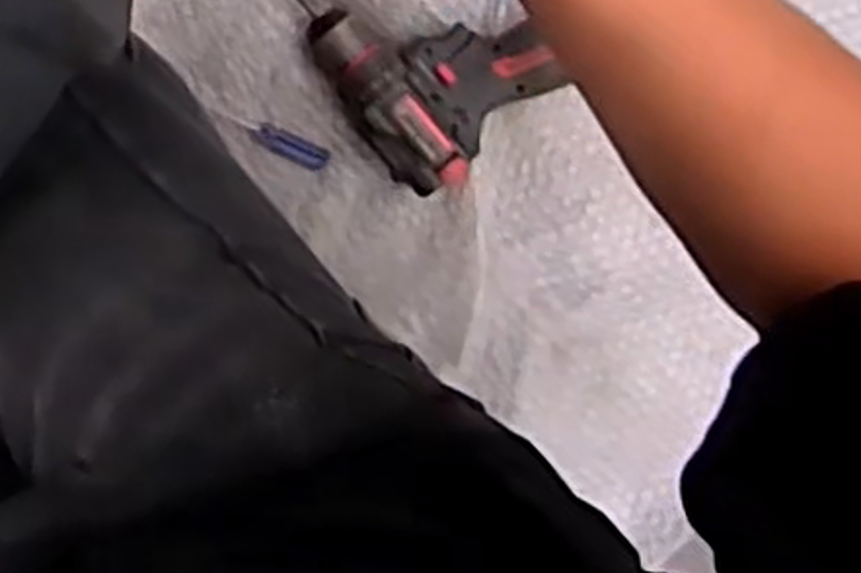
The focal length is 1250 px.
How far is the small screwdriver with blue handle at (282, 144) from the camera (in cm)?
85.8
